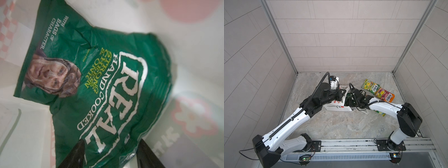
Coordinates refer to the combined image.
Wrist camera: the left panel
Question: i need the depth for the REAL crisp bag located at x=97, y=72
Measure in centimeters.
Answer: 12.8 cm

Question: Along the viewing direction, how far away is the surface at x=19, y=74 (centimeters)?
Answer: 14.5 cm

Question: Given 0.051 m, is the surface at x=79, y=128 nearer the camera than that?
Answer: No

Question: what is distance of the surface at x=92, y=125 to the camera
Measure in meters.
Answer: 0.117 m

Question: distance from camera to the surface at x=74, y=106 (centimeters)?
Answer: 14.3 cm

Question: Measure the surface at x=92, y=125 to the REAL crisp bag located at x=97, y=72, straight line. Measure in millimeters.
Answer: 65 mm

